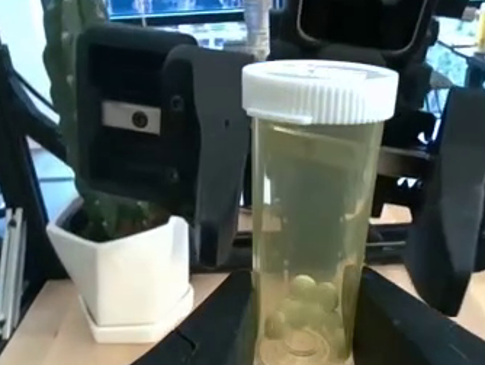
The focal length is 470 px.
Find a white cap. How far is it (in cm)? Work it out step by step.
Position in the image: (299, 90)
Edge pixels: (243, 92), (397, 92)
Apparent span = 397 - 243 = 154 px
Actual span ~ 2.7 cm
Depth = focal length * actual span / apparent span = 470 * 2.7 / 154 = 8.2 cm
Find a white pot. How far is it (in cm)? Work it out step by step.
Position in the image: (128, 271)
Edge pixels: (67, 271), (188, 271)
Apparent span = 188 - 67 = 121 px
Actual span ~ 12.6 cm
Depth = focal length * actual span / apparent span = 470 * 12.6 / 121 = 48.9 cm
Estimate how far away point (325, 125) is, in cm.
8.1
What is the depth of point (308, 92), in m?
0.08
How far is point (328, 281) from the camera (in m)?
0.09
